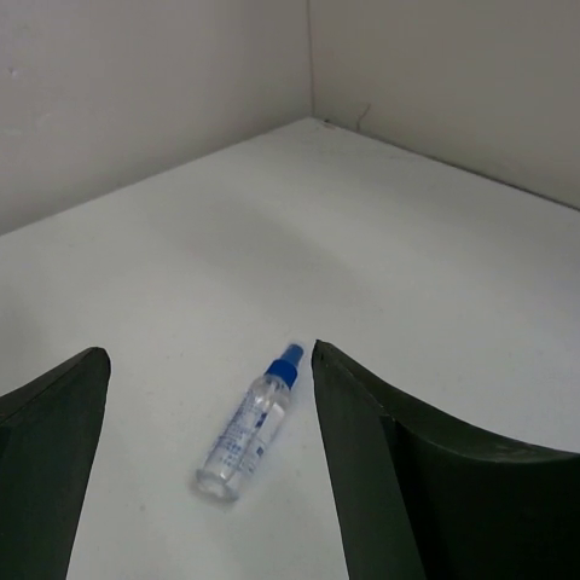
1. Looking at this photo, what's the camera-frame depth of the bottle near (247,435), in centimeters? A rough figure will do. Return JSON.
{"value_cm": 31}
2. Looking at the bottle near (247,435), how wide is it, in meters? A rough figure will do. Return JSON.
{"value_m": 0.03}
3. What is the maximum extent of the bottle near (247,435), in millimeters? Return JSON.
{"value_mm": 129}
